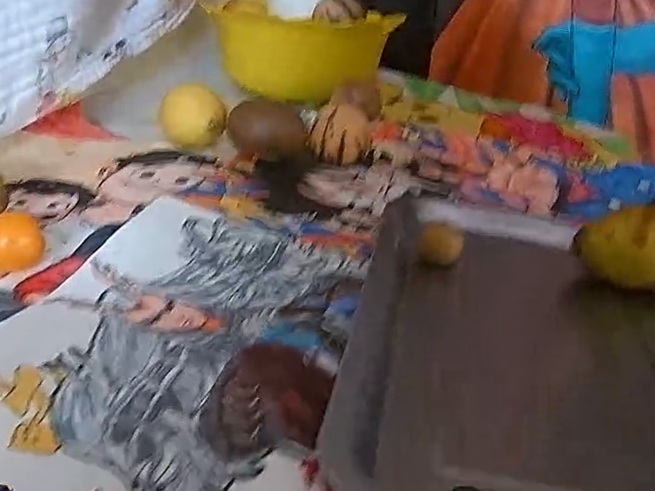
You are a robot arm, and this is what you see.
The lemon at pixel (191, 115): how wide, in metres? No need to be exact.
~0.05 metres
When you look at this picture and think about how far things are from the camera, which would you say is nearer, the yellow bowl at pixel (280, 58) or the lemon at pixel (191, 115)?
the lemon
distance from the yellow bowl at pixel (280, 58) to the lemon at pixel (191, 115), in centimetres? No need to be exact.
~17 centimetres
